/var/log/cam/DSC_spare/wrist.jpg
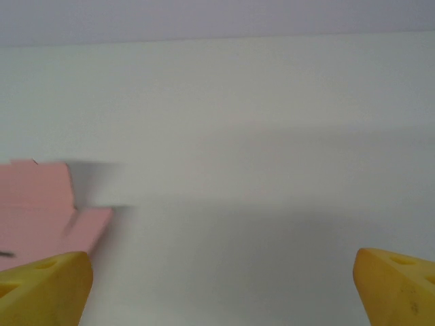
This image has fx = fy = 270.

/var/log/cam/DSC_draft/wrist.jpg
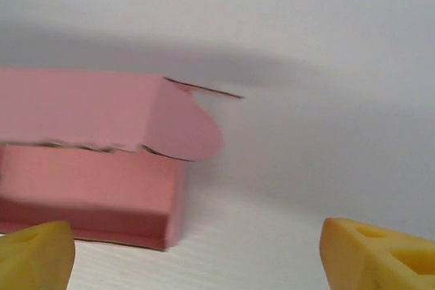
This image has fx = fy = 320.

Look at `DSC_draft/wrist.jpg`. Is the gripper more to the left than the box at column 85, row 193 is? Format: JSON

{"estimate": false}

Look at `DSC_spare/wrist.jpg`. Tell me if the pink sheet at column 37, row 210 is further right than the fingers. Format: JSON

{"estimate": false}

